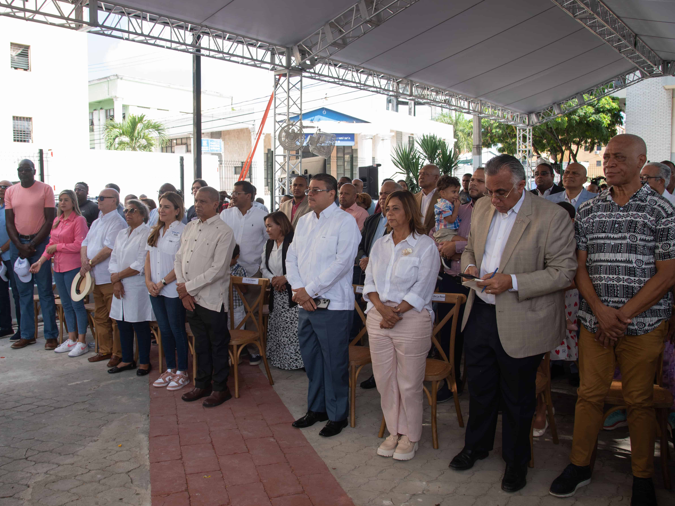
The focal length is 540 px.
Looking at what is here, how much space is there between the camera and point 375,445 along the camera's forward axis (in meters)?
3.69

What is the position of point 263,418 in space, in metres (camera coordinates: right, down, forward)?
(-0.57, 1.28, 4.18)

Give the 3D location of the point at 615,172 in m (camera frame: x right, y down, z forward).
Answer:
(1.44, -0.42, 2.77)

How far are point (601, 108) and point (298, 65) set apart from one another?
14.0m

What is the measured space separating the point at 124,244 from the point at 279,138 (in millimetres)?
6060

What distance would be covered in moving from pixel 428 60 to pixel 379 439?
9.62m

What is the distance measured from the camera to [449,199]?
443cm

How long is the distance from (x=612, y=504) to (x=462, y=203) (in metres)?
3.41

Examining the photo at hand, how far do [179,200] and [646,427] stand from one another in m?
4.05

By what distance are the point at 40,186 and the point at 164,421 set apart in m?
3.94

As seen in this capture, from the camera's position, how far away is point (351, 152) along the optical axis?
59.6ft

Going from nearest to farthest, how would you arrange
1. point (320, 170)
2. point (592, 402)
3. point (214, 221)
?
point (592, 402) → point (214, 221) → point (320, 170)

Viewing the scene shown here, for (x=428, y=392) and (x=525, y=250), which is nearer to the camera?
(x=525, y=250)

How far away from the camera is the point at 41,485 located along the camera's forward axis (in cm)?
326

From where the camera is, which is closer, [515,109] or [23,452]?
[23,452]

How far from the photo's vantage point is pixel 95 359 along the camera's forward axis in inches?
228

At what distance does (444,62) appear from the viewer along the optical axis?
1175 centimetres

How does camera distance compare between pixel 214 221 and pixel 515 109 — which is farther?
pixel 515 109

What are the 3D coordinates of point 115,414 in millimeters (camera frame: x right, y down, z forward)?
(-1781, 1295, 4336)

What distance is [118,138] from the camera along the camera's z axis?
27709 mm

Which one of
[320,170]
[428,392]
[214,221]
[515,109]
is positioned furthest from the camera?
[515,109]

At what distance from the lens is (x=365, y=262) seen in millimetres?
4650

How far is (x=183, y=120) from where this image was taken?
2938 centimetres
